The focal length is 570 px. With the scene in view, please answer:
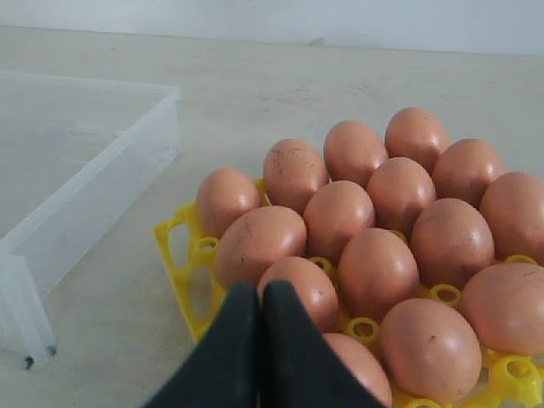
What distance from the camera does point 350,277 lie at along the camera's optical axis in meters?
0.288

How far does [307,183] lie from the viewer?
348mm

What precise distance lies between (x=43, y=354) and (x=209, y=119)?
0.291m

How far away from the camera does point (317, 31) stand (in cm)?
69.8

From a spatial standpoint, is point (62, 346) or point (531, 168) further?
point (531, 168)

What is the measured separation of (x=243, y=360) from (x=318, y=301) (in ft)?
0.588

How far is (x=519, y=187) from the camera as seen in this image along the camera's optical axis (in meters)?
0.324

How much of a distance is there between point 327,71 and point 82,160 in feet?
0.942

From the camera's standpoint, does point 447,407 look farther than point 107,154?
No

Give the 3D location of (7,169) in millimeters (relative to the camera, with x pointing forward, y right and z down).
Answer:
(512, -238, -31)

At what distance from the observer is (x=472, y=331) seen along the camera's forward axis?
0.257 m

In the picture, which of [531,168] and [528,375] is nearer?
[528,375]

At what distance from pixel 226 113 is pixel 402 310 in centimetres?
35.9

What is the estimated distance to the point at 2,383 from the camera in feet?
1.070

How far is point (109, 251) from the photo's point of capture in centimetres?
41.1

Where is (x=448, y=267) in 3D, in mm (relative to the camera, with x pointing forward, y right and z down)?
(298, 91, 33)

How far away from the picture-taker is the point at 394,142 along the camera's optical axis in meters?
0.400

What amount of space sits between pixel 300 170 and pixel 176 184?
158mm

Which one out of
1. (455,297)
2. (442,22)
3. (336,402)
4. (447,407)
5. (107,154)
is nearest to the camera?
(336,402)

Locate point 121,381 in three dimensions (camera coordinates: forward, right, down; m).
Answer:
(0.321, -0.083, 0.098)

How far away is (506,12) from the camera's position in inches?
24.23

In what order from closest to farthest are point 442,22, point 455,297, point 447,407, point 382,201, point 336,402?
point 336,402
point 447,407
point 455,297
point 382,201
point 442,22

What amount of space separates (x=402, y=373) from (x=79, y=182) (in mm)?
243
